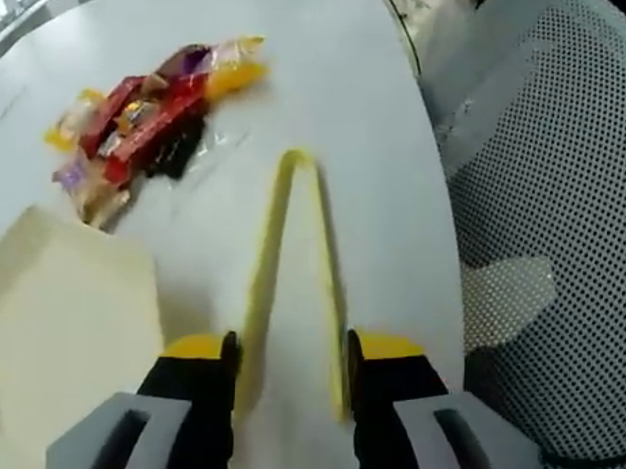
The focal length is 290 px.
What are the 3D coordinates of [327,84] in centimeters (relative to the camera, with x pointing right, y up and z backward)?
(1.4, 11.6, -20.2)

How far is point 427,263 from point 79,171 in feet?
0.74

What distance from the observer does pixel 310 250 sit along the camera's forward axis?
148 mm

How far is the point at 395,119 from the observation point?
7.41 inches

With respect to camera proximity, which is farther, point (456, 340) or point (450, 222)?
point (450, 222)

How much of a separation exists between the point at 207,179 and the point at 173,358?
0.370 feet

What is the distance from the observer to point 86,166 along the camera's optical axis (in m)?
0.15

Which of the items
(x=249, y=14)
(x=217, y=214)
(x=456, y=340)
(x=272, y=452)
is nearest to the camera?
(x=272, y=452)

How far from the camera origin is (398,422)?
2.23 inches

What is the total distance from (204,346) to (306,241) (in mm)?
76

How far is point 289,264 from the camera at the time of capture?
0.472ft

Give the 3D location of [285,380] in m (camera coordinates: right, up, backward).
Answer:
(-0.011, -0.068, -0.120)

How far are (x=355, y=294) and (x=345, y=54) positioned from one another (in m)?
0.21

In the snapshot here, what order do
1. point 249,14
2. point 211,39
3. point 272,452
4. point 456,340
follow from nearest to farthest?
point 272,452 → point 456,340 → point 211,39 → point 249,14

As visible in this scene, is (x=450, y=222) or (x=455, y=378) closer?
(x=455, y=378)

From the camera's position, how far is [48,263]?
0.13m

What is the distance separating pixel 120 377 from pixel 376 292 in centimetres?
13.9

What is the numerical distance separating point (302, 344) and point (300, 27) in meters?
0.29

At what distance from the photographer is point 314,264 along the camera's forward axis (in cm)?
14.4

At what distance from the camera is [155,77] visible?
17.8 centimetres

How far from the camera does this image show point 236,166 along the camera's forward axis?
0.551 ft

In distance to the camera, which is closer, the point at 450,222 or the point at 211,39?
the point at 450,222

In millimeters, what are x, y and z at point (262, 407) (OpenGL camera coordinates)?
(-21, -81, -114)
